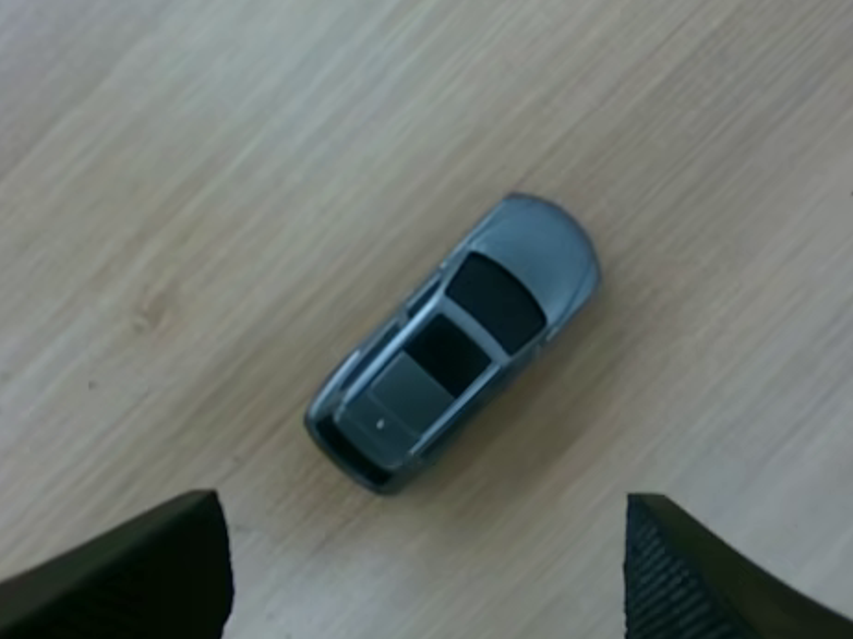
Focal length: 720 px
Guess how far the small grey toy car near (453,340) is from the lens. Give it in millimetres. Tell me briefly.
Maybe 131 mm.
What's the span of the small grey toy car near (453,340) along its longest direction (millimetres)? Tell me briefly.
It's 64 mm long.
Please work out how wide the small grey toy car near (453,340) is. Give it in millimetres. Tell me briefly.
Best guess: 24 mm.
